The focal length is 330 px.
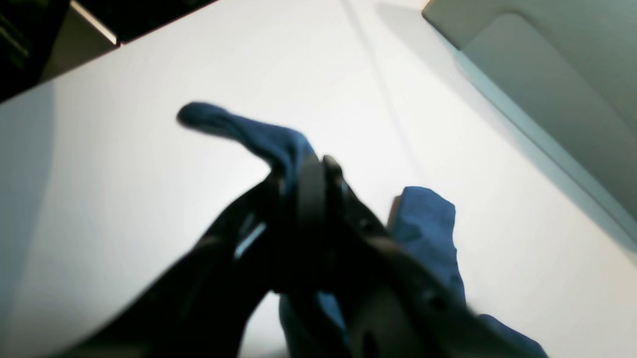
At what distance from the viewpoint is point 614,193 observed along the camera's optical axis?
0.676 meters

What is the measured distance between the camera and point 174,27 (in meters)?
0.393

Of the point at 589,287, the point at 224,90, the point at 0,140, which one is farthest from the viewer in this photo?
the point at 589,287

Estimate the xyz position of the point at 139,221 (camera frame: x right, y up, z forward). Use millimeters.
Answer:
(-156, -37, 275)

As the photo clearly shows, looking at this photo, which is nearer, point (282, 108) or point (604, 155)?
point (282, 108)

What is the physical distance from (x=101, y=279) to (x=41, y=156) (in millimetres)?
122

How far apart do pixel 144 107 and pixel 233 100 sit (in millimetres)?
97

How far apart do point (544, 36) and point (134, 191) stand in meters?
0.700

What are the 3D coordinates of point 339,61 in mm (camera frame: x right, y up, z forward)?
(30, 175, 503)

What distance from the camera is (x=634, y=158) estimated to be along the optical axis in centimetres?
63.0

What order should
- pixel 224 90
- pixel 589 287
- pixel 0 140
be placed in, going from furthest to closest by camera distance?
pixel 589 287, pixel 224 90, pixel 0 140

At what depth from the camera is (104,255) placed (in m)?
0.252

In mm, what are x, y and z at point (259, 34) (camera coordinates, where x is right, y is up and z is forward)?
(-82, 197, 453)

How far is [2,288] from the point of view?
0.214 metres

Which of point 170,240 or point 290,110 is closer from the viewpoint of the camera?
point 170,240

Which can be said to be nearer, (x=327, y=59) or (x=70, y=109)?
(x=70, y=109)

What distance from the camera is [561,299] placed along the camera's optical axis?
0.468 m

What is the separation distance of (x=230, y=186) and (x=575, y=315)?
1.640ft

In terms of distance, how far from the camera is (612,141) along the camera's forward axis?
63.5cm

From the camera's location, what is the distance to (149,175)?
0.977ft

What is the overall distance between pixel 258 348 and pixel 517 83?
676mm

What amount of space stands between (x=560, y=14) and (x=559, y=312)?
0.482 metres

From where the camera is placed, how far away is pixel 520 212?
521mm
